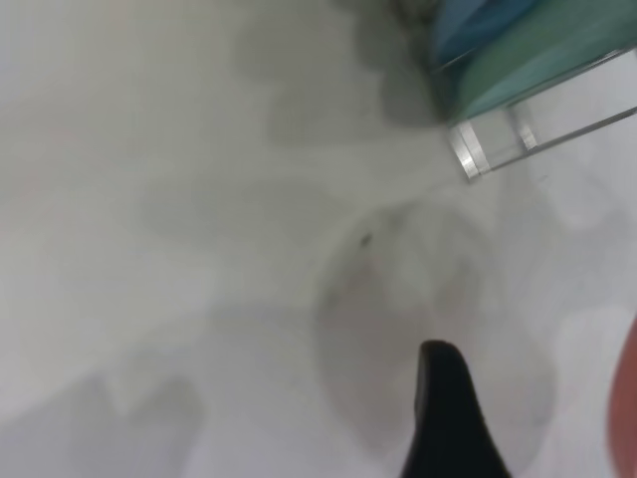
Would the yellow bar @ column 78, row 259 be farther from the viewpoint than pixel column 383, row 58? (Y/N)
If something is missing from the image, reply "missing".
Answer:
missing
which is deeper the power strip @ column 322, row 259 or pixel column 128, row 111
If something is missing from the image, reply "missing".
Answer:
missing
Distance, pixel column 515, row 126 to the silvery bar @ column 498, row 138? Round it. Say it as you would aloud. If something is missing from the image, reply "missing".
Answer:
One inch
